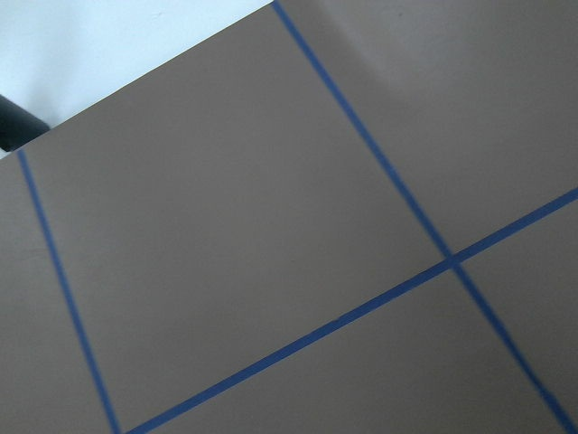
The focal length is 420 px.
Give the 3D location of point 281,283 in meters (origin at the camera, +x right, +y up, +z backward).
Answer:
(-0.009, -0.071, -0.465)

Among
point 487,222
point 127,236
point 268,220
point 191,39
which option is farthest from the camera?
point 191,39

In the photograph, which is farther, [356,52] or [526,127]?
[356,52]

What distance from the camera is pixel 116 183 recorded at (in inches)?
21.37

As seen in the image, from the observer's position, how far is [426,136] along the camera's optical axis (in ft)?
1.546

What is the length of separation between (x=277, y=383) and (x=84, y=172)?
0.367m

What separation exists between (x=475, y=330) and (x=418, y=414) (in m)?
0.098

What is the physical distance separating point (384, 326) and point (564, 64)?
34.8cm

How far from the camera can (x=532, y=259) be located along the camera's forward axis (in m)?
0.414

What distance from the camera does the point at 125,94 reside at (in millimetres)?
574

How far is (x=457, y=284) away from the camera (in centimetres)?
42.4

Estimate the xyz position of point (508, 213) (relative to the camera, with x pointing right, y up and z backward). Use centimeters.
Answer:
(22.5, 0.6, -43.1)

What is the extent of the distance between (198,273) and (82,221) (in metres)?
0.178

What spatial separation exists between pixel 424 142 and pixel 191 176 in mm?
279

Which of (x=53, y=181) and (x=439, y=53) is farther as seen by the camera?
(x=53, y=181)

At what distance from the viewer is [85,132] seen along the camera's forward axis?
1.869ft

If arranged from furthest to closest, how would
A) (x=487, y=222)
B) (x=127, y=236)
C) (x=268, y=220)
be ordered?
(x=127, y=236) > (x=268, y=220) > (x=487, y=222)

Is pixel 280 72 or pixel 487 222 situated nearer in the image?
pixel 487 222

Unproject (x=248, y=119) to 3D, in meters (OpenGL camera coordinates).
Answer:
(-0.051, 0.124, -0.525)

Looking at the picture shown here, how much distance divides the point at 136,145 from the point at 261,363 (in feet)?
1.049

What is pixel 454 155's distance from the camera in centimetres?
45.9

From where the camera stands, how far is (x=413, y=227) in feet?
1.467

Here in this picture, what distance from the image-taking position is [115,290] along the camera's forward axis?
1.657 ft
